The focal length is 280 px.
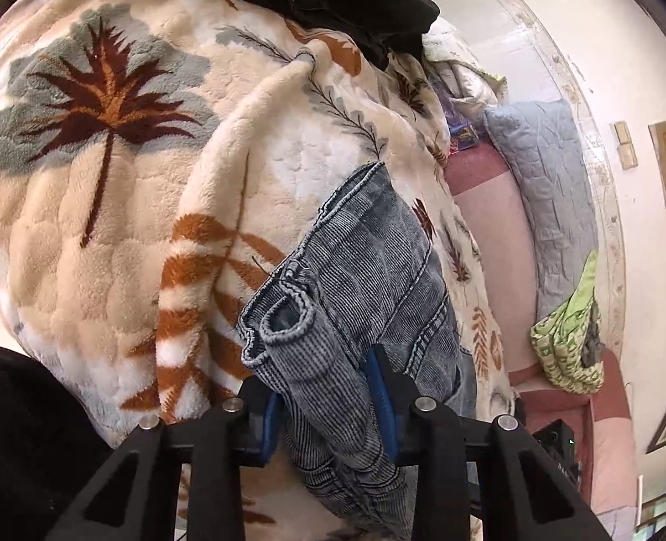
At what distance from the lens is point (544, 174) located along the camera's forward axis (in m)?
0.507

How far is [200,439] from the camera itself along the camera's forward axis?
60mm

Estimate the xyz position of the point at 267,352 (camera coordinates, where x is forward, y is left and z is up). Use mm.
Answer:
(89, 22, -27)

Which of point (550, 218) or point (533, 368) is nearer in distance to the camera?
point (550, 218)

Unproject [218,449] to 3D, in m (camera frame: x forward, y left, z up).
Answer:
(0.057, 0.030, -0.046)

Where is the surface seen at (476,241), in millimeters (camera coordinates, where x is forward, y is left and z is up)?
(641, -362, 75)

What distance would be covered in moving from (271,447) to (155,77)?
16.3cm

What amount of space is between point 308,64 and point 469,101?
52.2cm

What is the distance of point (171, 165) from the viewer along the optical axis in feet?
0.314

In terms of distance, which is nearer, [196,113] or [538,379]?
[196,113]

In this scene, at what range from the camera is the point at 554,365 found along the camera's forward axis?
0.620m

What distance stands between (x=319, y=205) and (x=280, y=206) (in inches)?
1.20

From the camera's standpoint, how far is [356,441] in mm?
96

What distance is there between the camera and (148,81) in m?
0.087

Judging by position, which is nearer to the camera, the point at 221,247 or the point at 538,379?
the point at 221,247

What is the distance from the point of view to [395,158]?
10.79 inches

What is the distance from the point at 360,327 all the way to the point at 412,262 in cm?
6.0

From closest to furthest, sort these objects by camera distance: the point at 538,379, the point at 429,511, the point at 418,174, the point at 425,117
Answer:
the point at 429,511, the point at 418,174, the point at 425,117, the point at 538,379

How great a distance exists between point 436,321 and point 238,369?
0.432ft

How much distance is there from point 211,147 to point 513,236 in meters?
0.723

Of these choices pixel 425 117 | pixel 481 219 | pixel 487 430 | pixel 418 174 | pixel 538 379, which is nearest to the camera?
pixel 487 430

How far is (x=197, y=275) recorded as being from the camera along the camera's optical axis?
0.089 m

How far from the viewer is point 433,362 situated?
0.169 m
